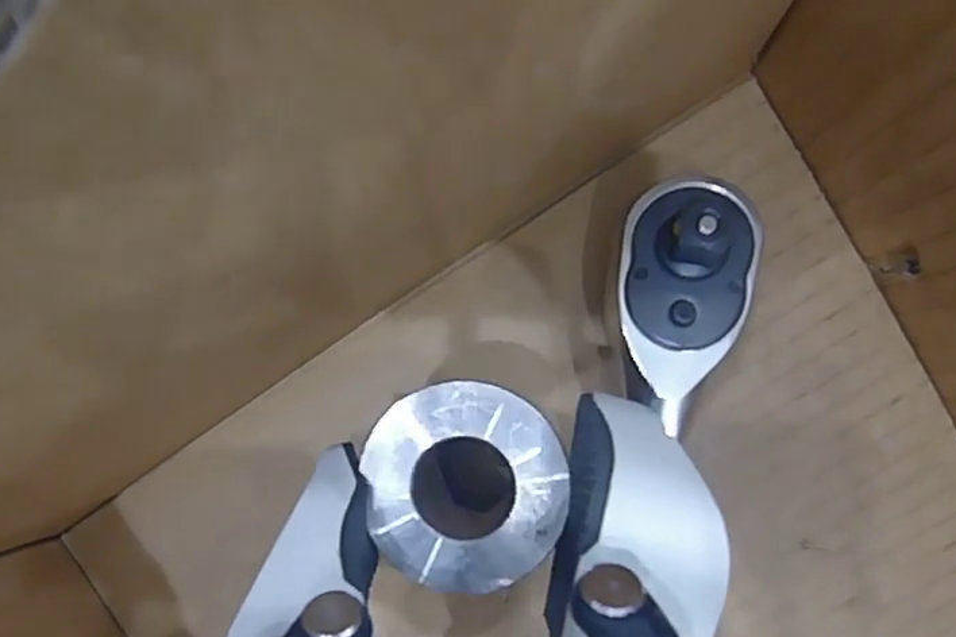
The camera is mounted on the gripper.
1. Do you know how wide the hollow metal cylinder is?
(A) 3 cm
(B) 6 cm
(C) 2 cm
A
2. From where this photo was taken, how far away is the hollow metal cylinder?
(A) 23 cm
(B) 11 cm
B
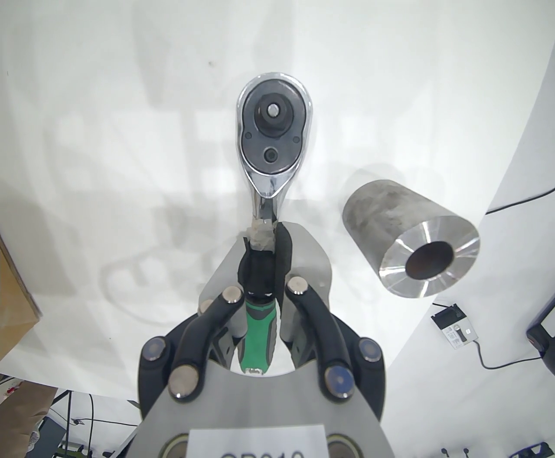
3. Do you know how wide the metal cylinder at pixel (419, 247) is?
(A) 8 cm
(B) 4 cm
B
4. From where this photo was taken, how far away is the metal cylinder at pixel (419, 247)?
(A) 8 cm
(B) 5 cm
A
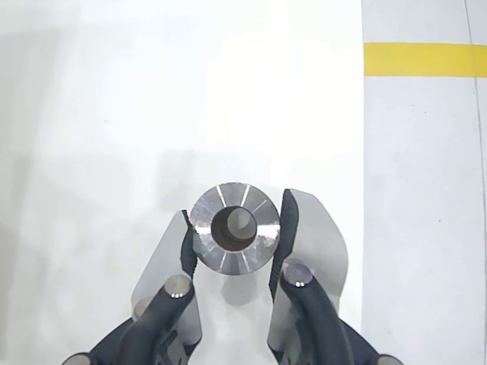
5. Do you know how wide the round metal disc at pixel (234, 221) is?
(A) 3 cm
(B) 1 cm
A
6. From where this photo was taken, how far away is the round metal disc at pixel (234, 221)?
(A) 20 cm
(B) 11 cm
B
